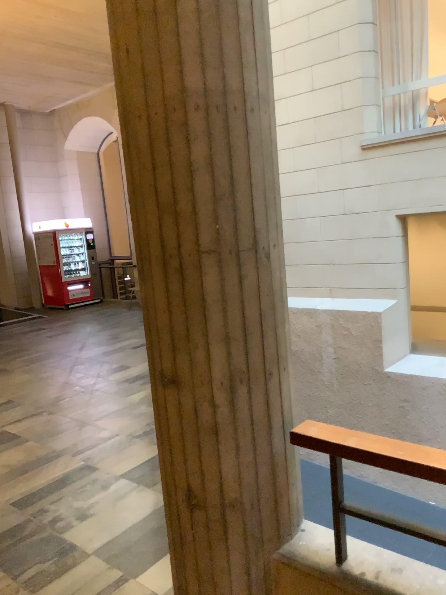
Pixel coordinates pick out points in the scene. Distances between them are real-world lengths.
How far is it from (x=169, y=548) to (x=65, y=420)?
109 inches

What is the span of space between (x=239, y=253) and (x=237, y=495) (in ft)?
2.65

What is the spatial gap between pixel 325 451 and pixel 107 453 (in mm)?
2493

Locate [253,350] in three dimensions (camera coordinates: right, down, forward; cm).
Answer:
(10, 20, 162)

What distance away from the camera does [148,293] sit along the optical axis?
1675 mm

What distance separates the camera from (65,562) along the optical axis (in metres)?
2.46

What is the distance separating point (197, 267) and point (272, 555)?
104 cm

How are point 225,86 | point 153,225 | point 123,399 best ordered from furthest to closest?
point 123,399, point 153,225, point 225,86

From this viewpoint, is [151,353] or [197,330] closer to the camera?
[197,330]

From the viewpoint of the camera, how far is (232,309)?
62.2 inches

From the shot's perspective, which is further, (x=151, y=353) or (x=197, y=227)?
(x=151, y=353)

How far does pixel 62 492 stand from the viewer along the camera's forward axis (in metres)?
3.13

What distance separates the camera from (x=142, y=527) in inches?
106

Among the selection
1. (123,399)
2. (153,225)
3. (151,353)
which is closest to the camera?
(153,225)

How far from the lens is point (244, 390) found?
1.63 meters

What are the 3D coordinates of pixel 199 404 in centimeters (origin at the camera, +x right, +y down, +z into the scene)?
(-7, 37, 162)

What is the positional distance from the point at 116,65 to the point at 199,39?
31 centimetres

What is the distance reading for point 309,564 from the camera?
164cm

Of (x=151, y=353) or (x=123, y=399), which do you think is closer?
(x=151, y=353)

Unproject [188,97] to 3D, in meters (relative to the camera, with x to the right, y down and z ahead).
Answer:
(-0.10, -0.58, 1.48)

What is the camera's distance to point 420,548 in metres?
1.64

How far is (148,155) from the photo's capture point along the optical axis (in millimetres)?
1554

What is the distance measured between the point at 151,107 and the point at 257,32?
430 millimetres
